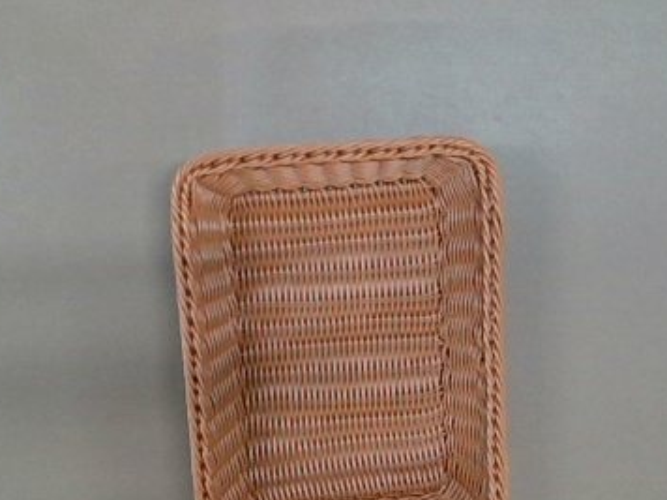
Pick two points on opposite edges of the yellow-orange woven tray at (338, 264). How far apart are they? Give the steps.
True size ≈ 24.2 cm
Opposite edges: (186, 368), (500, 348)
Apparent size = √((500 − 186)² + (368 − 348)²) = 315 px
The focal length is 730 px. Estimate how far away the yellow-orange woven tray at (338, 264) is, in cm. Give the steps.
Distance = focal length × true size ÷ apparent size = 730 × 24.2 ÷ 315 = 56.1 cm
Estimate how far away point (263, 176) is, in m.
0.563
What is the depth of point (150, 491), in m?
0.629
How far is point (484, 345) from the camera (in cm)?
55.6
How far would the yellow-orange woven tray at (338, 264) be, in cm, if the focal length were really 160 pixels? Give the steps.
Distance = focal length × true size ÷ apparent size = 160 × 24.2 ÷ 315 = 12.3 cm
